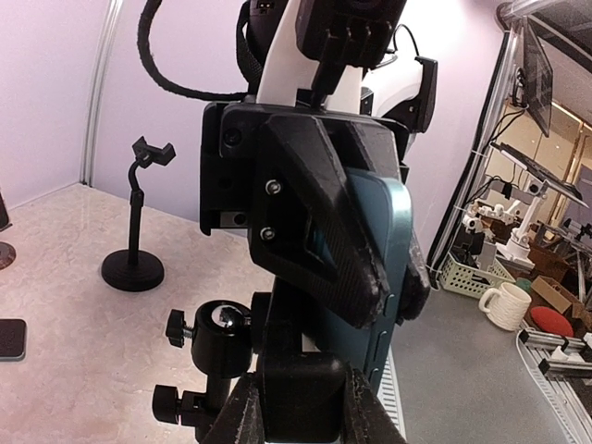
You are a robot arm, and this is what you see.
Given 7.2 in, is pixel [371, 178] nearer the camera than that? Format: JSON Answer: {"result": true}
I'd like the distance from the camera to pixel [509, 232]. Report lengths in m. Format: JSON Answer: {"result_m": 1.276}
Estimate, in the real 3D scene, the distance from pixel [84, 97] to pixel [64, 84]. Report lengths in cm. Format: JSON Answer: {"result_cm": 9.8}
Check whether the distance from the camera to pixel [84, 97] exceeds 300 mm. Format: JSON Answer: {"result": true}
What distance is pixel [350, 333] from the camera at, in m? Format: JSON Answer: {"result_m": 0.100}
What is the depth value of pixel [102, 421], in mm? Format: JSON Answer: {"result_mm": 256}
